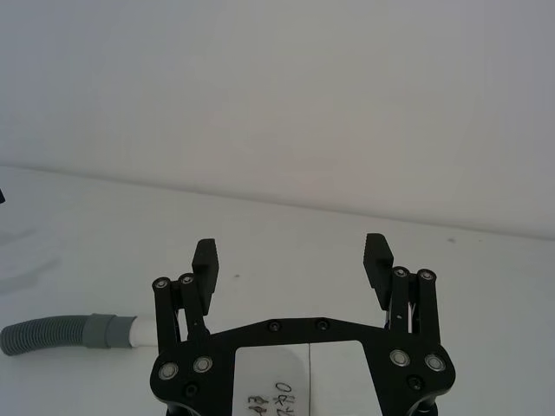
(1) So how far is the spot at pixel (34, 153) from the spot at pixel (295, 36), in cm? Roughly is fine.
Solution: 43 centimetres
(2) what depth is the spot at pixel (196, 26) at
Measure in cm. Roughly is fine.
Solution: 37 centimetres
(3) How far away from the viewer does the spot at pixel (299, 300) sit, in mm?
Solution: 322 millimetres
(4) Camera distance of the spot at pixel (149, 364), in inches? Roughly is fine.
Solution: 10 inches
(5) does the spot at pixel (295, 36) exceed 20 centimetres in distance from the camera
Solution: Yes
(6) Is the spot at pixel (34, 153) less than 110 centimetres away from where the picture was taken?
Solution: Yes
